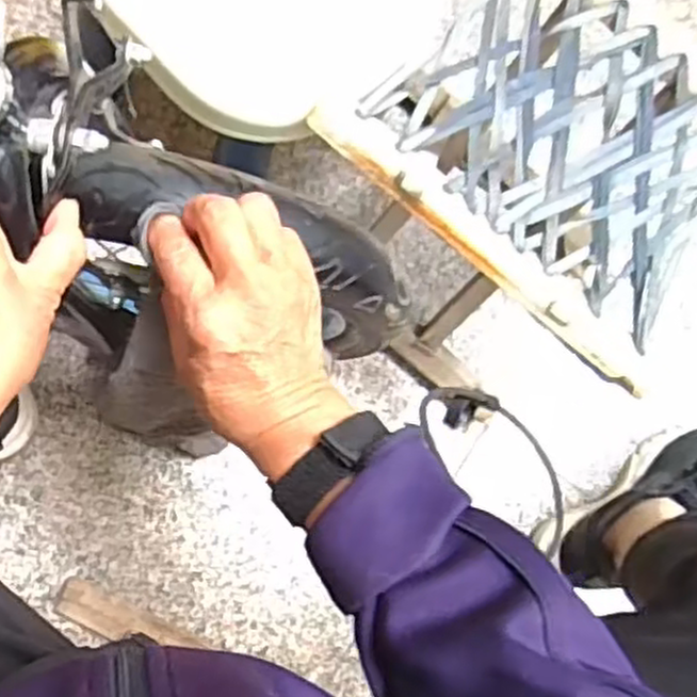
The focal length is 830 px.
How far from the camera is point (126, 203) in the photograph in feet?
1.364

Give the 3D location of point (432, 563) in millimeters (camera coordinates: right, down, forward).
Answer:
(34, 89, 342)

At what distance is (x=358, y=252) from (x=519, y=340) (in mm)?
396

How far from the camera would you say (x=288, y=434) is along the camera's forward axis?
15.01 inches

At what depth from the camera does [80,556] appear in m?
0.695

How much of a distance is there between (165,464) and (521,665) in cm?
48.5

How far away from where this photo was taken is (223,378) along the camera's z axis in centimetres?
37.2

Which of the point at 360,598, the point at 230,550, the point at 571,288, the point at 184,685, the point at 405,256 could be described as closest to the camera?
the point at 184,685

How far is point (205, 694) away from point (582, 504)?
659mm

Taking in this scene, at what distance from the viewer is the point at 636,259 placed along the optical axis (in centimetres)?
59.6

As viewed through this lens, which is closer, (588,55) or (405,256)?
(588,55)

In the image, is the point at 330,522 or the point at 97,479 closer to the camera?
the point at 330,522

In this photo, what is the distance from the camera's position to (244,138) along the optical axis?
22.85 inches

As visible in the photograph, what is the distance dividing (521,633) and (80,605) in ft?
1.544

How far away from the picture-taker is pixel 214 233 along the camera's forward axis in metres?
0.366

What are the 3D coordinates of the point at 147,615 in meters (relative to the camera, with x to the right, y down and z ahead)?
(-0.176, 0.234, 0.692)

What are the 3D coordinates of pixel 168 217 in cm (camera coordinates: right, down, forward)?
(-8.6, -6.2, 39.6)

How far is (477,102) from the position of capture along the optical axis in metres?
0.586

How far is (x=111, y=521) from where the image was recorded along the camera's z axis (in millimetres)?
705

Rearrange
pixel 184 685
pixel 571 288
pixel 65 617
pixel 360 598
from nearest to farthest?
1. pixel 184 685
2. pixel 360 598
3. pixel 571 288
4. pixel 65 617

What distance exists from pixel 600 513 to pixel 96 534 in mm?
450

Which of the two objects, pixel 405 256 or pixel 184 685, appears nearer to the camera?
pixel 184 685

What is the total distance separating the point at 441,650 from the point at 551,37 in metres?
0.444
